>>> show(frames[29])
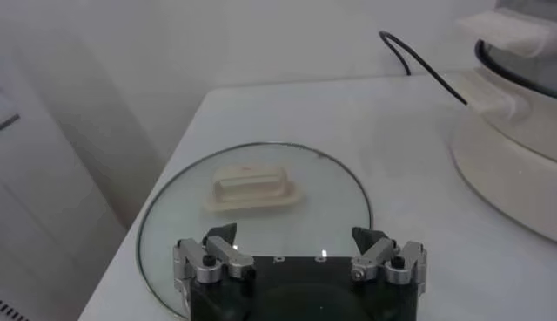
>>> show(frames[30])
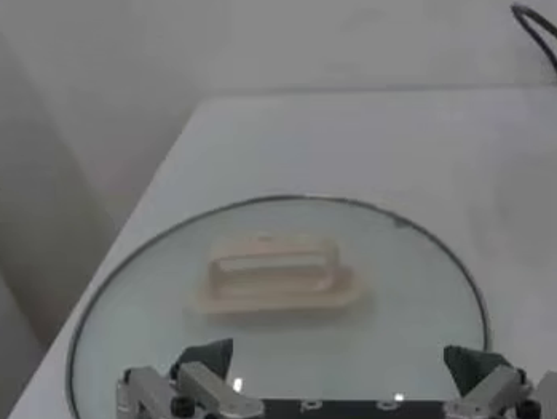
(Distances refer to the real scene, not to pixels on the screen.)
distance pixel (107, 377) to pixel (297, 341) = 123 millimetres
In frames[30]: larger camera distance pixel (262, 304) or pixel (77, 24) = pixel (77, 24)
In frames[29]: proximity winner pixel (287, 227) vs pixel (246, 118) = pixel (287, 227)
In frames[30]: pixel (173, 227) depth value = 460 millimetres
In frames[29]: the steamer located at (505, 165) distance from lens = 300 millimetres
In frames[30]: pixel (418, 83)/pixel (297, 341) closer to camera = pixel (297, 341)
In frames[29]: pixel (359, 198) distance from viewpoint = 358 millimetres
